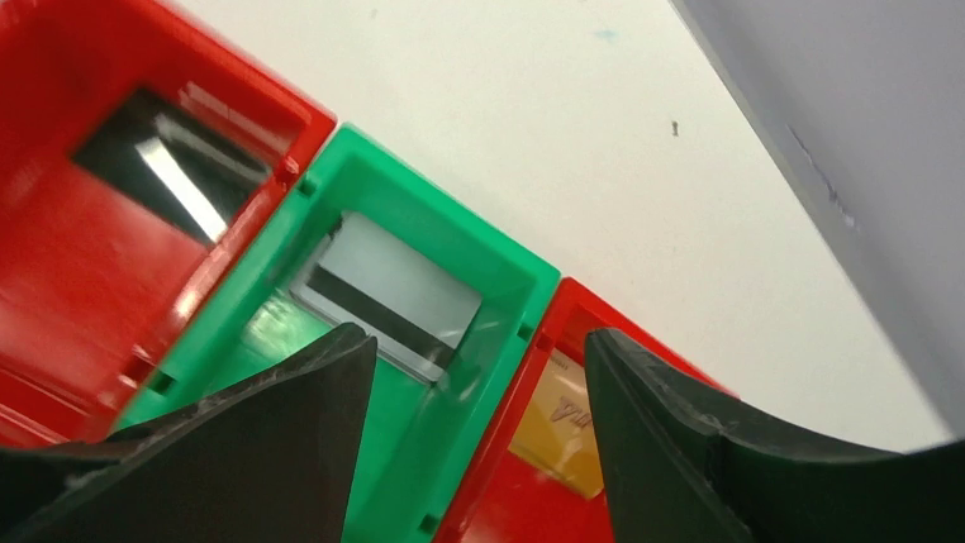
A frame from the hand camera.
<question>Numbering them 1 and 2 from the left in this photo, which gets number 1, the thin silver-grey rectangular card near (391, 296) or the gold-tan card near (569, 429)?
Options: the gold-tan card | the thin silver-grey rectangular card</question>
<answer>the thin silver-grey rectangular card</answer>
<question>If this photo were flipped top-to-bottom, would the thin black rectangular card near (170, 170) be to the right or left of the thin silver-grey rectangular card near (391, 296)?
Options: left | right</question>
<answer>left</answer>
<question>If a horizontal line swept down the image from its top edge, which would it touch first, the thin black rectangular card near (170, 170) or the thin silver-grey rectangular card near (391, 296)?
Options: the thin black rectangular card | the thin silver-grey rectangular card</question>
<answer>the thin black rectangular card</answer>
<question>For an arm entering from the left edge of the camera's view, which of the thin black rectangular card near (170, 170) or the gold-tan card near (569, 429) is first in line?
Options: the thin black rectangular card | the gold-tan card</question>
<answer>the thin black rectangular card</answer>
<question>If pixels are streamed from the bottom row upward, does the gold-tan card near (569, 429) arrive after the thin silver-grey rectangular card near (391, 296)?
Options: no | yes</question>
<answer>no</answer>
